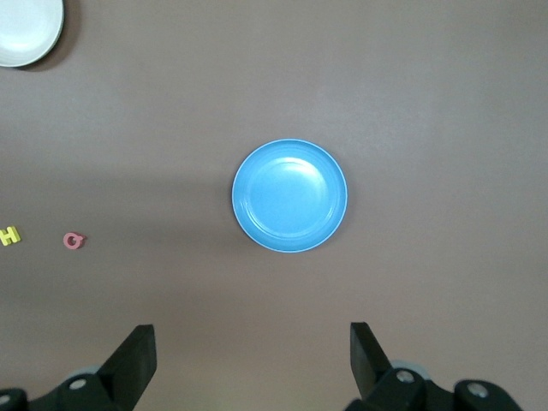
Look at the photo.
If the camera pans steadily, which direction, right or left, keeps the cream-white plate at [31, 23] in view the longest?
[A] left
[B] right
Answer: A
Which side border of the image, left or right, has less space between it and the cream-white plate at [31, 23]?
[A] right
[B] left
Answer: B
